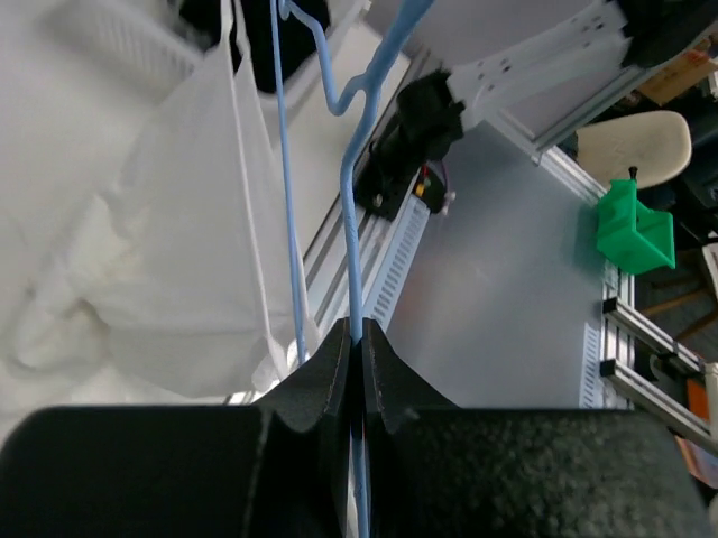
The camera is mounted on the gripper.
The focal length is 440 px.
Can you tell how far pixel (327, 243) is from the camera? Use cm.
54.7 centimetres
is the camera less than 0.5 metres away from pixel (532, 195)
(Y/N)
N
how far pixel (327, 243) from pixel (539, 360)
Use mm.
366 millimetres
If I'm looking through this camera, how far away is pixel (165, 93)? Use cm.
51.3 centimetres
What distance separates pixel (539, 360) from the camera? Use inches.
25.8 inches
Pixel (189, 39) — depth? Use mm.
504 millimetres
